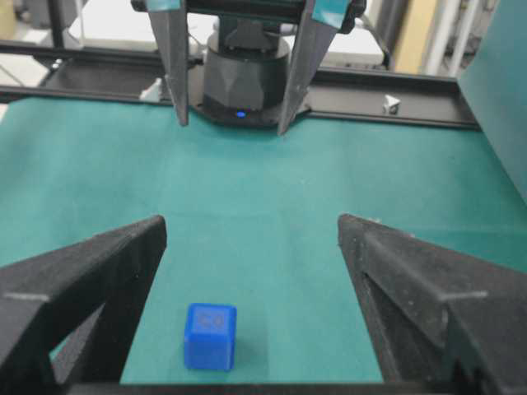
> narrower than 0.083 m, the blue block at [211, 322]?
yes
